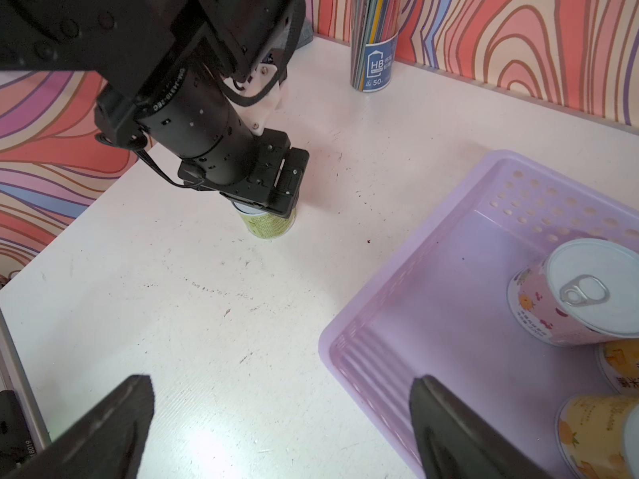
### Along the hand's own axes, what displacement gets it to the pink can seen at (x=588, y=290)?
24.3 cm right; 4.4 cm down; 11.5 cm forward.

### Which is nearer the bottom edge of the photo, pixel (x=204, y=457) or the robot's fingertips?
Pixel (x=204, y=457).

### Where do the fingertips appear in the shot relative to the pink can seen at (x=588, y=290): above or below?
Below.

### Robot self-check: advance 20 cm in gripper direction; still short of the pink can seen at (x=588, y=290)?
Nope.

